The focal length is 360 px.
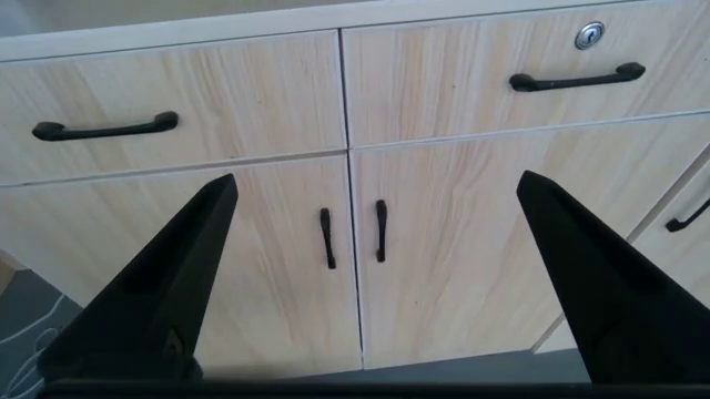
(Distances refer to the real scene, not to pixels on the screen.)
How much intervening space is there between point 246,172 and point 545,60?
33.9 cm

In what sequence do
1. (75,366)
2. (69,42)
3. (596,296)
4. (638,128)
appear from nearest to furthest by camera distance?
1. (75,366)
2. (596,296)
3. (69,42)
4. (638,128)

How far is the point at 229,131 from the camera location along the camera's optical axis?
37.0 centimetres

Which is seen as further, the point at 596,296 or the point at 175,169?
the point at 175,169

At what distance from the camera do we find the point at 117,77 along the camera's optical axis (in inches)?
12.27

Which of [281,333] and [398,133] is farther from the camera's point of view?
[281,333]

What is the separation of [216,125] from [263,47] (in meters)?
0.098

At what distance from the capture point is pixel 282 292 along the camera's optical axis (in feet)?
2.175

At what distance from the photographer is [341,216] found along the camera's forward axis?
508 millimetres

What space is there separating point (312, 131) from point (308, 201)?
0.379ft

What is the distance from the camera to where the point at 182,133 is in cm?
36.5

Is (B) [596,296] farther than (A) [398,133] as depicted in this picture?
No

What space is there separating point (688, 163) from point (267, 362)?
0.957m

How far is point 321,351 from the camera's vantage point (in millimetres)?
930

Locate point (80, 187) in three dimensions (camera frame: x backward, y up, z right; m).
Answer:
(-0.404, 0.011, -0.306)

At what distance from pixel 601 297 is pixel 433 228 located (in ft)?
1.606

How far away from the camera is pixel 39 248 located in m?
0.484

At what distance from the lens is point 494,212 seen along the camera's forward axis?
1.839ft

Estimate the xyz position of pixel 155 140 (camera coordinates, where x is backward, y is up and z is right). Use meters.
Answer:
(-0.366, 0.059, -0.200)

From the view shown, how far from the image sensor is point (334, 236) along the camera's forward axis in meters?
0.542

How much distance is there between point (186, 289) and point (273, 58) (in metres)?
0.278

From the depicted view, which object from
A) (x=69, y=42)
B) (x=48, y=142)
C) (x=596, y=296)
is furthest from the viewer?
(x=48, y=142)

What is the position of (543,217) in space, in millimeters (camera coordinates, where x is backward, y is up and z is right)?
(-108, -6, 56)
